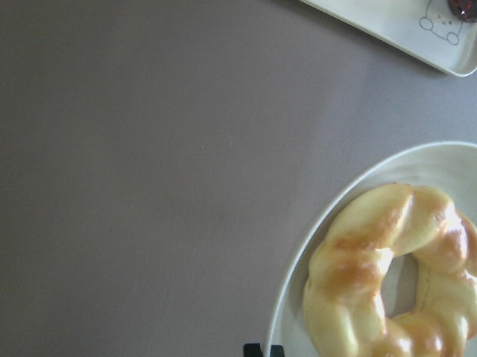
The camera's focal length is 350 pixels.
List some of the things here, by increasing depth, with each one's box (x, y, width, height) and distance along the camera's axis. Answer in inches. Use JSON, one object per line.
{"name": "braided bread ring", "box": [303, 184, 174, 173], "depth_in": 6.2}
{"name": "white plate", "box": [264, 141, 213, 216], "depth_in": 7.8}
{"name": "white plate", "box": [301, 0, 176, 77], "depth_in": 14.6}

